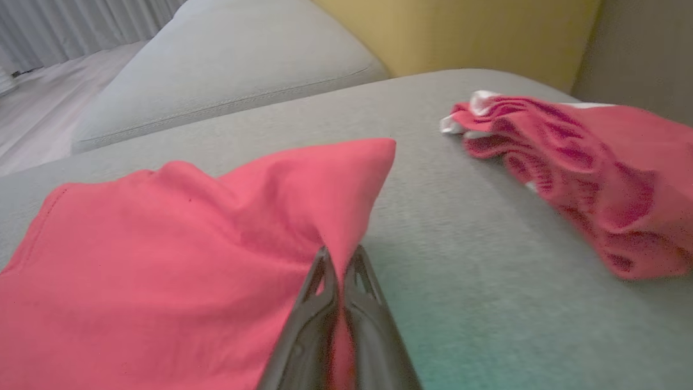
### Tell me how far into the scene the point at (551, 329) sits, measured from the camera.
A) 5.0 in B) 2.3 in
A)

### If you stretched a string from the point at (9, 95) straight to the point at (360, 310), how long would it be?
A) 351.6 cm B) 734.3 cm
A)

